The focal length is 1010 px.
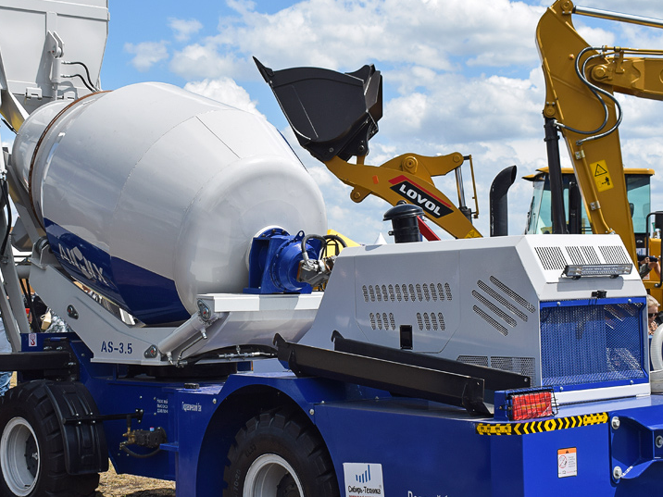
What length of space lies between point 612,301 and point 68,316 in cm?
452

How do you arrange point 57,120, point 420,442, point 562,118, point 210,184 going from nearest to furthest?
1. point 420,442
2. point 210,184
3. point 57,120
4. point 562,118

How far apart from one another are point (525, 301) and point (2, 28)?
19.8ft

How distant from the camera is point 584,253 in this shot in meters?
5.81

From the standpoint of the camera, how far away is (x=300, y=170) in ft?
25.2

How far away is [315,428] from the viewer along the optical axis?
19.8 feet

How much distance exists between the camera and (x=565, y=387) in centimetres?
569

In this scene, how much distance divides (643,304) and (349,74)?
4166 mm

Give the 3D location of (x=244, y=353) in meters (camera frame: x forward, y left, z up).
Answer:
(7.79, 0.67, -0.81)

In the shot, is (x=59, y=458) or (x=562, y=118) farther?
(x=562, y=118)

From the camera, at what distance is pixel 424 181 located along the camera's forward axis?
1368 cm

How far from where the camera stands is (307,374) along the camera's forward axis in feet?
20.2

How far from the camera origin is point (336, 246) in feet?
25.3

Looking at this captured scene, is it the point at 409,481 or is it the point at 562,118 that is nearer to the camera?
the point at 409,481

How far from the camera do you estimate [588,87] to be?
37.9 ft

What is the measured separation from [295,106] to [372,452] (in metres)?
4.69

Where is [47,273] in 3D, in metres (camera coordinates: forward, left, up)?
(8.54, 2.44, -0.22)

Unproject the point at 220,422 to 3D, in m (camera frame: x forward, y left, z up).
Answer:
(6.77, 0.74, -1.17)

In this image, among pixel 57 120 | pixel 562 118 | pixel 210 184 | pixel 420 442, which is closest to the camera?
pixel 420 442

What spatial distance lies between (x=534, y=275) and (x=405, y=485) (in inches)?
51.6

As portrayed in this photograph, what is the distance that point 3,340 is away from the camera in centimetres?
921

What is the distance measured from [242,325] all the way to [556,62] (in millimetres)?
6020
